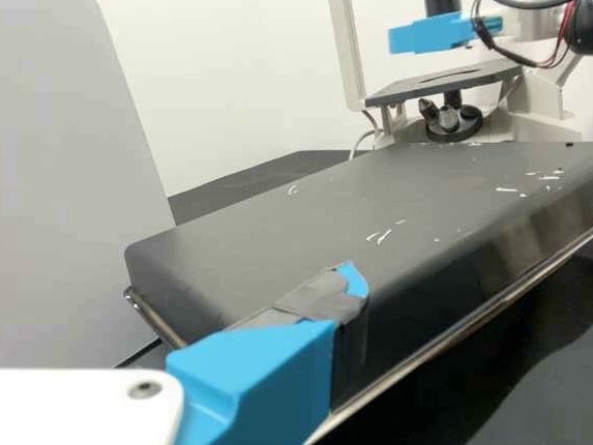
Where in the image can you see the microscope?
x=345, y=38
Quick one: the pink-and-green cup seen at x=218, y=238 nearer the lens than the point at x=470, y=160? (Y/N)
Not in this picture
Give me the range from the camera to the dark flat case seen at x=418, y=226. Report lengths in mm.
Around 314mm
